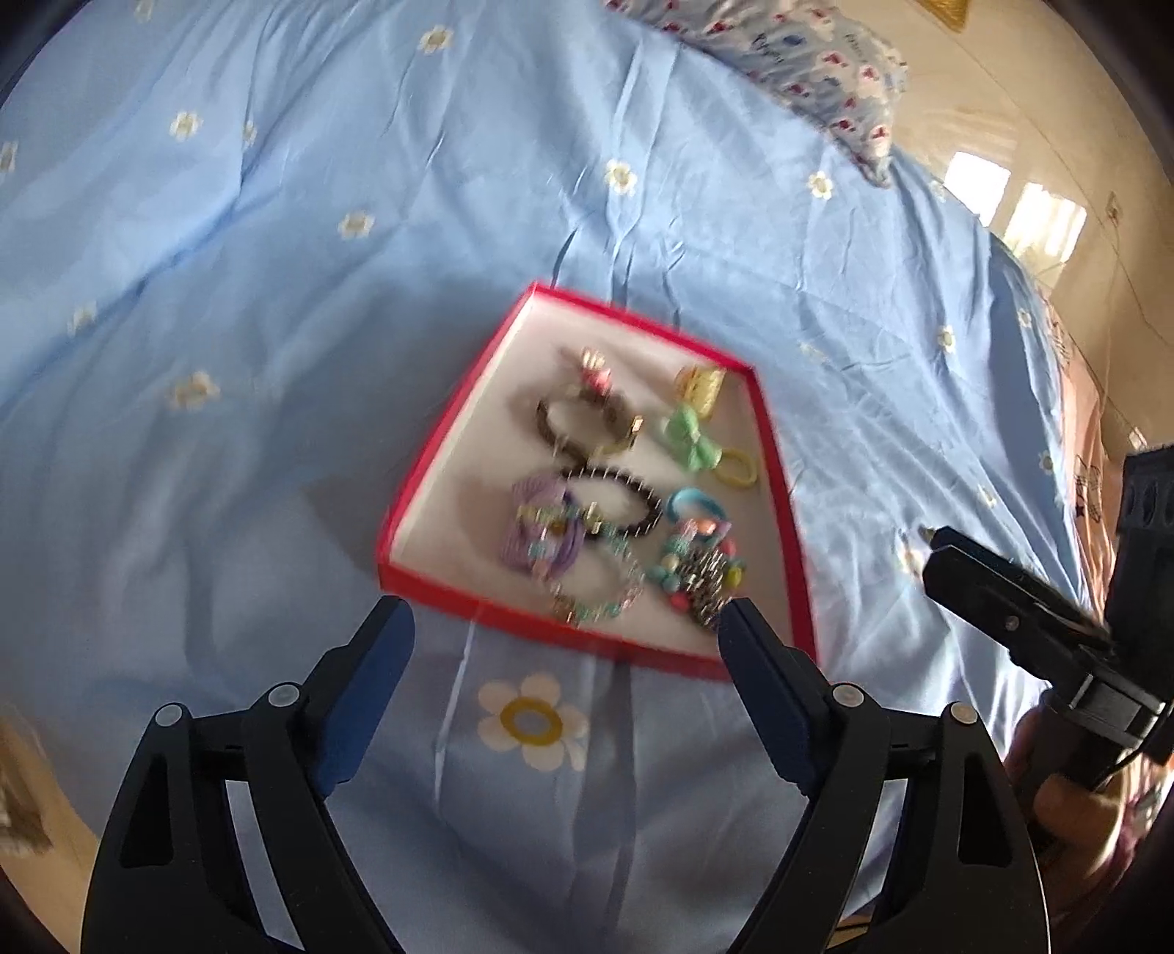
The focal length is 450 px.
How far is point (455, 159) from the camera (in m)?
0.444
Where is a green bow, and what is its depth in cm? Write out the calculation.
Position in the image: (695, 452)
Edge pixels: (671, 414), (709, 469)
Apparent span = √((709 - 671)² + (469 - 414)²) = 67 px
True span ≈ 4.5 cm
Depth = focal length × true span / apparent span = 450 × 4.5 / 67 = 30.2 cm
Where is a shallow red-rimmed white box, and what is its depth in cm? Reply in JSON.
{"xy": [446, 521], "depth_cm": 21.7}
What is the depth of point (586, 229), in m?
0.489
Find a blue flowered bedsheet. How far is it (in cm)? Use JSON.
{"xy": [271, 220], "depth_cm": 42.3}
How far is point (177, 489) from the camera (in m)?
0.200
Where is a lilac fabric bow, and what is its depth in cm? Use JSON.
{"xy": [544, 488], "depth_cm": 22.4}
